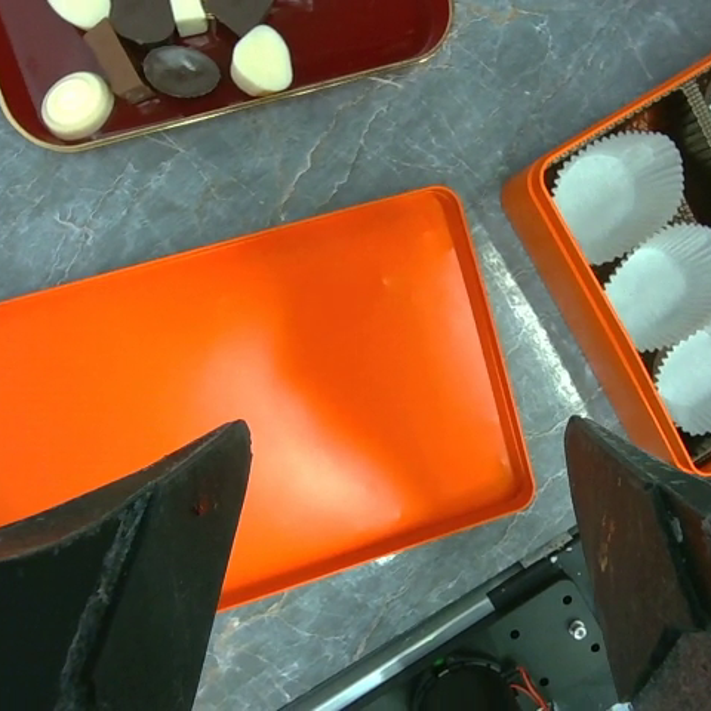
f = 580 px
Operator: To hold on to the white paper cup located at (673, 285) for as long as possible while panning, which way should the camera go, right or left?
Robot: right
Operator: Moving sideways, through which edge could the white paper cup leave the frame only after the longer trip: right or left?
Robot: left
